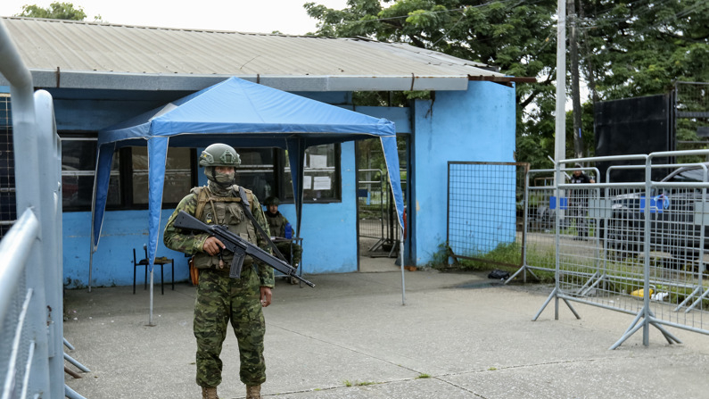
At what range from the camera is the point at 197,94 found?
9312 millimetres

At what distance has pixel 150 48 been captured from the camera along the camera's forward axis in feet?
39.0

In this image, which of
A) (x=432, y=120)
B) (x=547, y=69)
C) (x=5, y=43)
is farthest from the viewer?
(x=547, y=69)

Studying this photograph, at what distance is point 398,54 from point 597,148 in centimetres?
665

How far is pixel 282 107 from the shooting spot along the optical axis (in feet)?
29.3

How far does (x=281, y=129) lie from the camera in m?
8.45

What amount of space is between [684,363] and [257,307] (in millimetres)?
3682

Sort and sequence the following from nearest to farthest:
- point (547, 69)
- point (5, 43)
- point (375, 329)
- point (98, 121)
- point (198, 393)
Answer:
point (5, 43) < point (198, 393) < point (375, 329) < point (98, 121) < point (547, 69)

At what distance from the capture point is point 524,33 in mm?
25062

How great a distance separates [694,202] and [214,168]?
4.30 metres

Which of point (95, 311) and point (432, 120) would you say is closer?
point (95, 311)

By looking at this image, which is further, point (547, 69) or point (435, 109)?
point (547, 69)

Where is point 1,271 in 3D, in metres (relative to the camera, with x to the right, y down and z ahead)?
(-0.50, 0.10, 1.06)

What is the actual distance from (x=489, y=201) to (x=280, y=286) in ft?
12.9

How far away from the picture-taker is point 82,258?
10.5 meters

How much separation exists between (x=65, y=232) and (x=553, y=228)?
6.58m

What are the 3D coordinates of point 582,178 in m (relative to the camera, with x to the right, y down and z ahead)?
(4.58, -0.43, 15.09)

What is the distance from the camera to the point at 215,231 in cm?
491

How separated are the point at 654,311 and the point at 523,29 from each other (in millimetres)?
18830

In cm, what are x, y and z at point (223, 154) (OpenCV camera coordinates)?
(-87, -30, 498)

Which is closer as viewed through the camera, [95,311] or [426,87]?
[95,311]

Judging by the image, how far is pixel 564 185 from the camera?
7.80 meters

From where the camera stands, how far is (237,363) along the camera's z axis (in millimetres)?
6363
